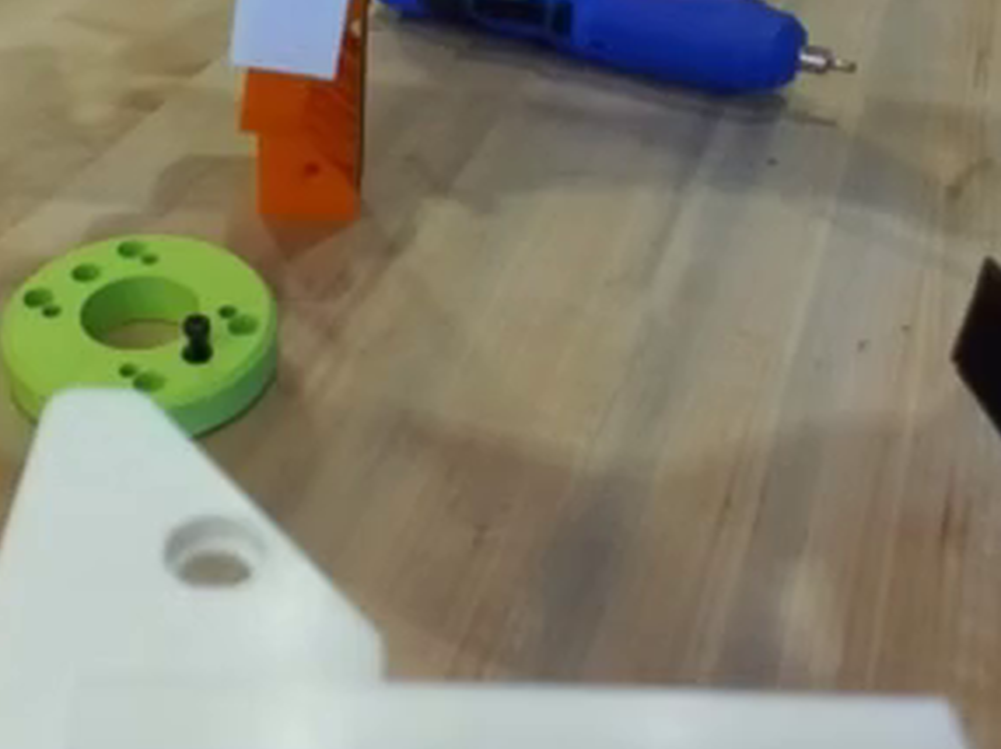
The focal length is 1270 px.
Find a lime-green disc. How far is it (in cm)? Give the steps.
Location: (96, 316)
Edges: (6, 313), (273, 347)
Apparent span = √((273 - 6)² + (347 - 313)²) = 269 px
Actual span ≈ 8.8 cm
Depth = focal length × actual span / apparent span = 1270 × 8.8 / 269 = 41.5 cm
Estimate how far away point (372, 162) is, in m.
0.530
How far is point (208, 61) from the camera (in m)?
0.598
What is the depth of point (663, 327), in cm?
44.8
